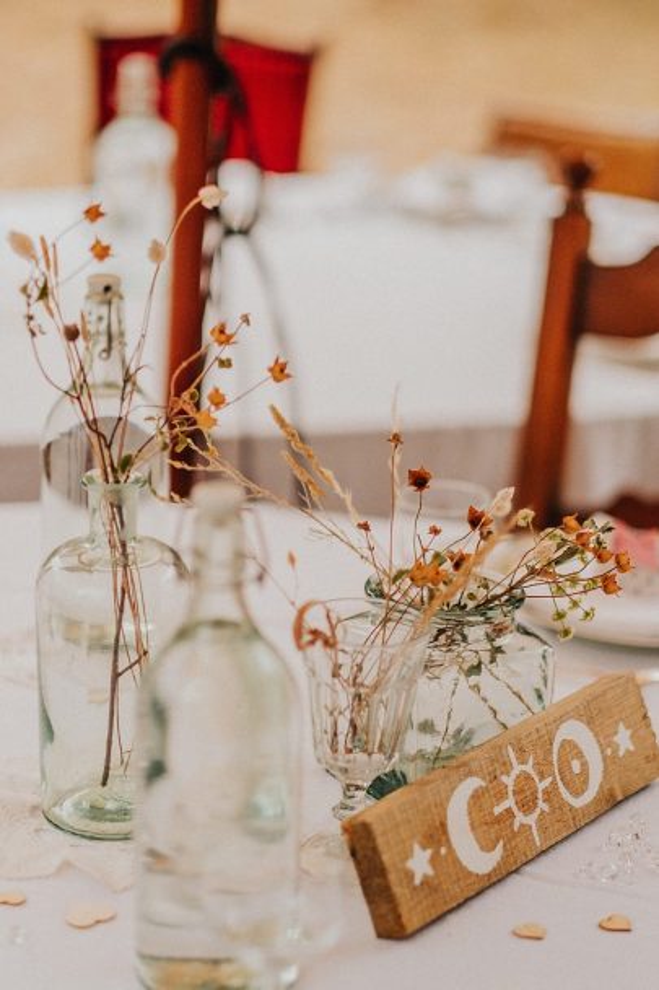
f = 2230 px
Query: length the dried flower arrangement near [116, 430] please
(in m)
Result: 0.33 m
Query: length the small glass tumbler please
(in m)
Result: 0.14 m
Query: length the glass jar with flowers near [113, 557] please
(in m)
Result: 0.38 m
